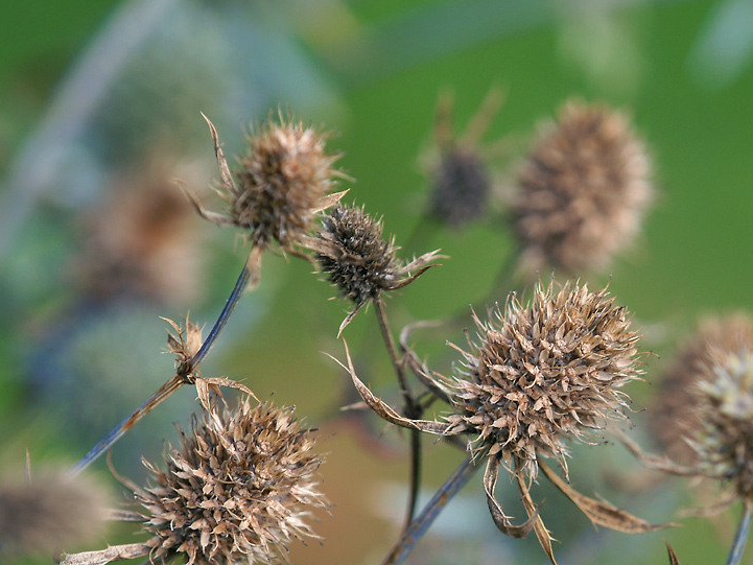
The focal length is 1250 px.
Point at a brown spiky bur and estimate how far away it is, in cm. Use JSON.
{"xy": [539, 396], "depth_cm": 10.3}
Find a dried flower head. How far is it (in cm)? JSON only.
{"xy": [225, 508], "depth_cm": 10.2}
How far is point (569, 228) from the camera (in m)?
0.157
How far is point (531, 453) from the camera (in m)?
0.104
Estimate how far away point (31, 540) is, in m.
0.118
